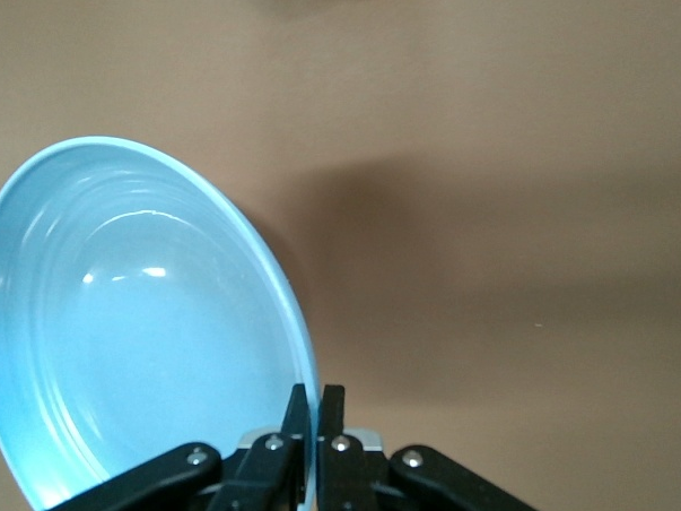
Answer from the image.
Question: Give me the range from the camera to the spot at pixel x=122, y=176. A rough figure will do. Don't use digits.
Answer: seventeen centimetres

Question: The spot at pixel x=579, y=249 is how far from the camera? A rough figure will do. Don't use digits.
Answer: thirty-one centimetres

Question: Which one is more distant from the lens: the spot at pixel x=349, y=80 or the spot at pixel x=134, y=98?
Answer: the spot at pixel x=134, y=98

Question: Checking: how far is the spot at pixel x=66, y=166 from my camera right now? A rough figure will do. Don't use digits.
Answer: seventeen centimetres

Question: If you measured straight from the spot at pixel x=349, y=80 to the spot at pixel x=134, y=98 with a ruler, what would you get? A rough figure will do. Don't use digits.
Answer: nineteen centimetres

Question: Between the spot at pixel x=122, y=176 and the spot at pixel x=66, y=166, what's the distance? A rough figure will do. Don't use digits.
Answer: two centimetres

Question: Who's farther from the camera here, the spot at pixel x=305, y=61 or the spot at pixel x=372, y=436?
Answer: the spot at pixel x=305, y=61

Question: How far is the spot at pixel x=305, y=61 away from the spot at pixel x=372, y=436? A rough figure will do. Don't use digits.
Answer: twenty-nine centimetres

